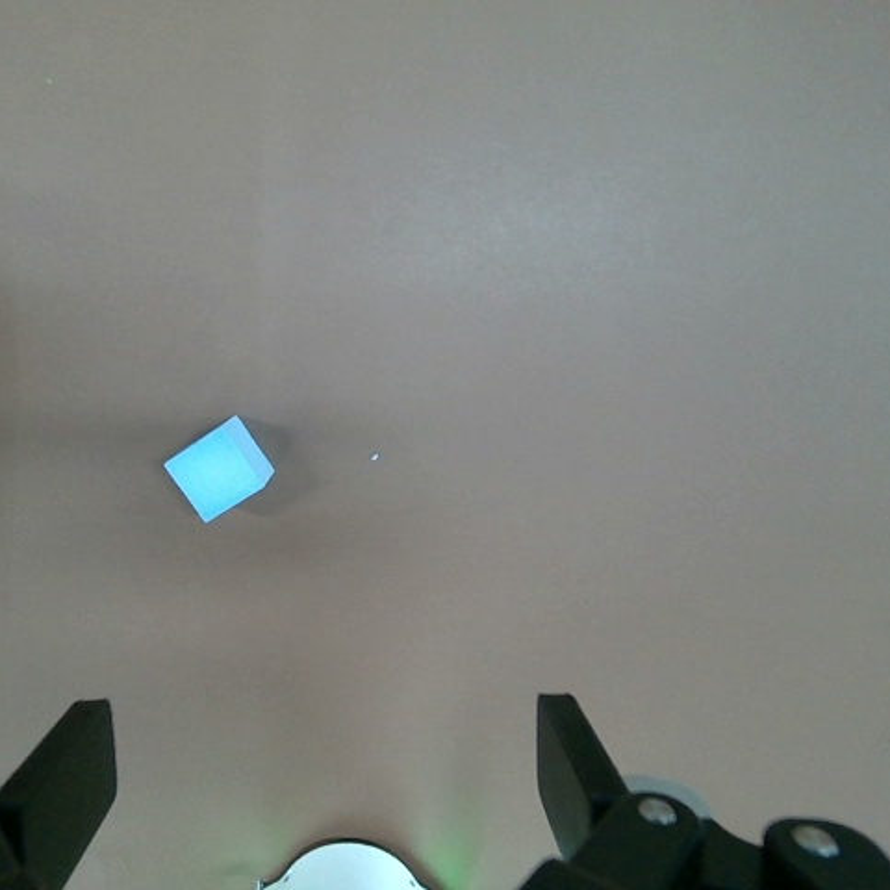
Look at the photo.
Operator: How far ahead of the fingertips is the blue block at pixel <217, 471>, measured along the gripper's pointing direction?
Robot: About 0.422 m.
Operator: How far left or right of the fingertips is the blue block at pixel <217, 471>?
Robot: Approximately 0.111 m left.
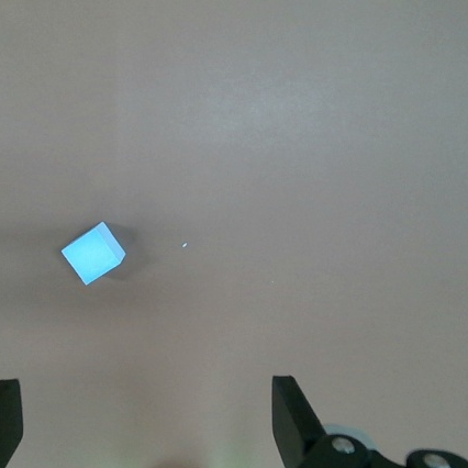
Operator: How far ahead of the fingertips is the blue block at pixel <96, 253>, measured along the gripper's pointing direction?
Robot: About 0.424 m.
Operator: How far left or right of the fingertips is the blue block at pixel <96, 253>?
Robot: Approximately 0.094 m left.
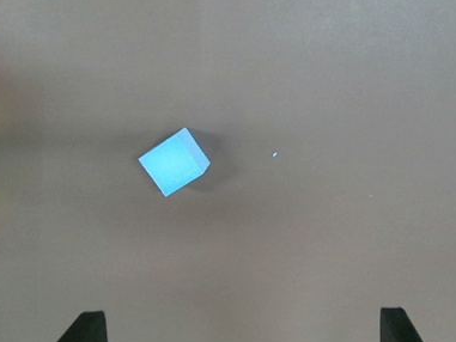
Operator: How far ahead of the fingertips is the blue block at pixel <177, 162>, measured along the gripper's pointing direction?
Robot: About 0.421 m.
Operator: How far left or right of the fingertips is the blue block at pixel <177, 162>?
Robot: Approximately 0.106 m left.
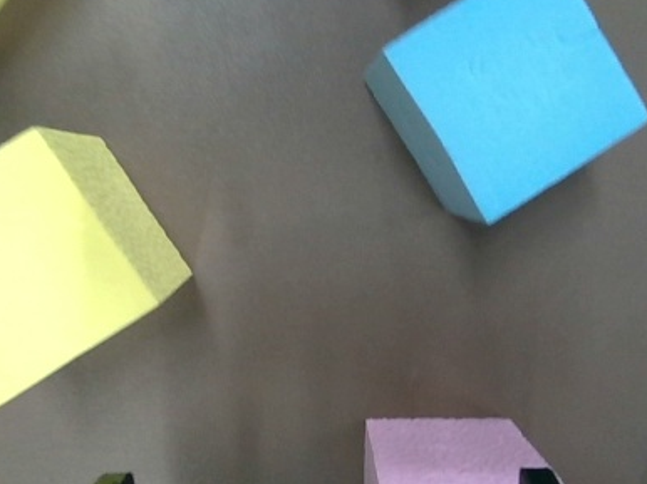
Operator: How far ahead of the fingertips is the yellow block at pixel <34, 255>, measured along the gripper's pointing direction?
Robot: About 0.025 m.
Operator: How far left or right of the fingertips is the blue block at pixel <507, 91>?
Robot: Approximately 0.051 m right.
